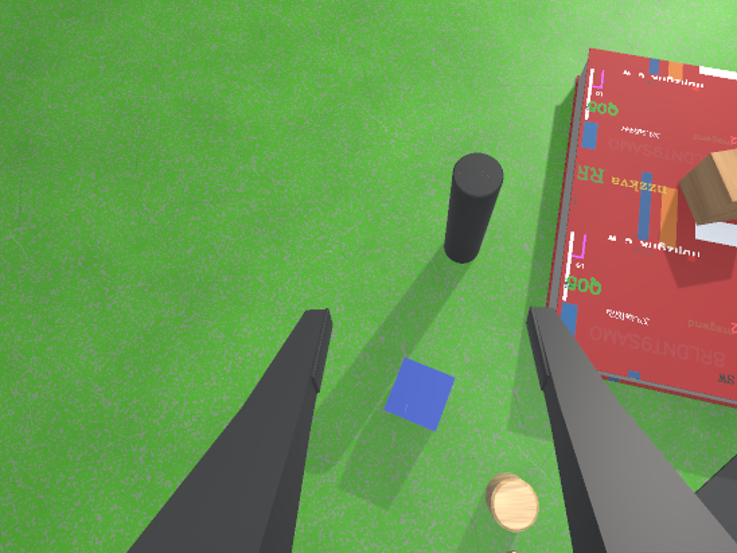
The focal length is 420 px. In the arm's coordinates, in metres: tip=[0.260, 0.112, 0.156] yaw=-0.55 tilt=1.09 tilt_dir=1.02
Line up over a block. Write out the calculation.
Block: at (420, 394)
Where the gripper would land if lowered straight down: (427, 357)
Offset right in the picture: about -0.004 m
Offset up in the picture: about -0.021 m
Picture right, in the arm's axes = (cos(yaw), sin(yaw)) = (cos(-0.55), sin(-0.55)) = (0.853, -0.523)
Picture up, in the arm's axes = (-sin(yaw), cos(yaw)) = (0.523, 0.853)
Move = offset right * picture right + offset up * picture up = -0.004 * (0.853, -0.523) + (-0.021) * (0.523, 0.853) = (-0.014, -0.016) m
New position = tip + move = (0.260, 0.112) + (-0.014, -0.016) = (0.246, 0.096) m
Length of the move = sqrt((-0.014)^2 + (-0.016)^2) = 0.021 m
Lined up before the move (within 0.02 m)? 0.021 >= 0.02, so no
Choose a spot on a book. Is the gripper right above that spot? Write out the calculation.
Book: at (681, 272)
Where the gripper would land if lowered straight down: (427, 357)
Offset right in the picture: about 0.135 m
Offset up in the picture: about 0.042 m
Picture right, in the arm's axes = (cos(yaw), sin(yaw)) = (cos(-0.55), sin(-0.55)) = (0.853, -0.523)
Picture up, in the arm's axes = (-sin(yaw), cos(yaw)) = (0.523, 0.853)
Move = offset right * picture right + offset up * picture up = 0.135 * (0.853, -0.523) + 0.042 * (0.523, 0.853) = (0.137, -0.035) m
New position = tip + move = (0.260, 0.112) + (0.137, -0.035) = (0.397, 0.077) m
Length of the move = sqrt(0.137^2 + (-0.035)^2) = 0.141 m
Lined up (within 0.02 m)? 0.141 >= 0.02, so no
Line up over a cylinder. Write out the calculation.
Cylinder: at (471, 205)
Where the gripper would land if lowered straight down: (427, 357)
Offset right in the picture: about 0.019 m
Offset up in the picture: about 0.056 m
Picture right, in the arm's axes = (cos(yaw), sin(yaw)) = (cos(-0.55), sin(-0.55)) = (0.853, -0.523)
Picture up, in the arm's axes = (-sin(yaw), cos(yaw)) = (0.523, 0.853)
Move = offset right * picture right + offset up * picture up = 0.019 * (0.853, -0.523) + 0.056 * (0.523, 0.853) = (0.045, 0.038) m
New position = tip + move = (0.260, 0.112) + (0.045, 0.038) = (0.305, 0.150) m
Length of the move = sqrt(0.045^2 + 0.038^2) = 0.059 m
Lined up before the move (within 0.02 m)? 0.059 >= 0.02, so no
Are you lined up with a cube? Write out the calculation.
Cube: at (730, 185)
Where the gripper would land if lowered straight down: (427, 357)
Offset right in the picture: about 0.150 m
Offset up in the picture: about 0.078 m
Picture right, in the arm's axes = (cos(yaw), sin(yaw)) = (cos(-0.55), sin(-0.55)) = (0.853, -0.523)
Picture up, in the arm's axes = (-sin(yaw), cos(yaw)) = (0.523, 0.853)
Move = offset right * picture right + offset up * picture up = 0.150 * (0.853, -0.523) + 0.078 * (0.523, 0.853) = (0.169, -0.012) m
New position = tip + move = (0.260, 0.112) + (0.169, -0.012) = (0.429, 0.100) m
Length of the move = sqrt(0.169^2 + (-0.012)^2) = 0.169 m
Lined up (within 0.02 m)? 0.169 >= 0.02, so no
